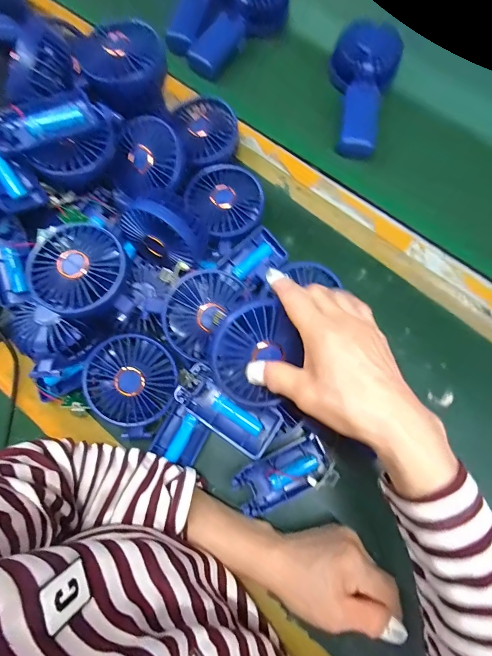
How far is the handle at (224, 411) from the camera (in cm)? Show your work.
Edges: (179, 375), (275, 436)
True span ≈ 10.3 cm
Span in pixels = √((275 − 179)² + (436 − 375)²) = 114 px
Focal length ≈ 340 px
Distance from the camera = focal length × true span / span in pixels = 340 × 10.3 / 114 = 30.7 cm
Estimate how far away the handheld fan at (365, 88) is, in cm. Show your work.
Edges: (375, 22), (338, 153)
True span ≈ 16.9 cm
Span in pixels = √((375 − 338)² + (153 − 22)²) = 136 px
Distance from the camera = focal length × true span / span in pixels = 340 × 16.9 / 136 = 42.2 cm
